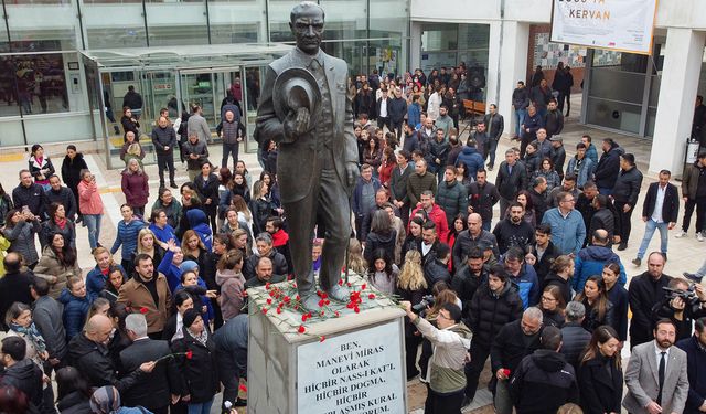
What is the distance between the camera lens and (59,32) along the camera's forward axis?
18672 millimetres

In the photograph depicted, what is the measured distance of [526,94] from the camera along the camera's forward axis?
18500 mm

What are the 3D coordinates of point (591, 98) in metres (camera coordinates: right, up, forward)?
(7.55, 3.42, 20.66)

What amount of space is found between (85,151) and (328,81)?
15946mm

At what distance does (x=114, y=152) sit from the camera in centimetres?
1684

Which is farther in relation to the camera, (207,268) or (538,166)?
(538,166)

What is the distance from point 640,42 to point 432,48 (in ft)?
34.7

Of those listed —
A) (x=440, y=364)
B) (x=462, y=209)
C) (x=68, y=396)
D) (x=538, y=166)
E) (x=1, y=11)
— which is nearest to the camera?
(x=68, y=396)

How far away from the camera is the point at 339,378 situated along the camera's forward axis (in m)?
4.68

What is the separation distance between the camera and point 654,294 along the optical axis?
253 inches

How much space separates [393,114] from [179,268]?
11.6 meters

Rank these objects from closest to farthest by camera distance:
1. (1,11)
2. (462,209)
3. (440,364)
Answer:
(440,364)
(462,209)
(1,11)

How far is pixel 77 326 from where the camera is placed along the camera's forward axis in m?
6.26

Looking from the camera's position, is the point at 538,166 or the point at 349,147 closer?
the point at 349,147

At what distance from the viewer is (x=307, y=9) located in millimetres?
4398

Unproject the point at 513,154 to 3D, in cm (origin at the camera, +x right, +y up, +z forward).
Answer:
(253, 84, 1030)

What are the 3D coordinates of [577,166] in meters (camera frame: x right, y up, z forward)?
(3.93, 0.71, 11.42)

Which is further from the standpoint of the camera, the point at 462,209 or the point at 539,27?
the point at 539,27

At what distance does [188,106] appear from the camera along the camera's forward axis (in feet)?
60.2

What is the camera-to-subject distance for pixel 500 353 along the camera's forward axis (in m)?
5.80

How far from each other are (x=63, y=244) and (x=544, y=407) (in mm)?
5332

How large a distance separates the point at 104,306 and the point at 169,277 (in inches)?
54.4

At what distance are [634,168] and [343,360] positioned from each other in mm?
7395
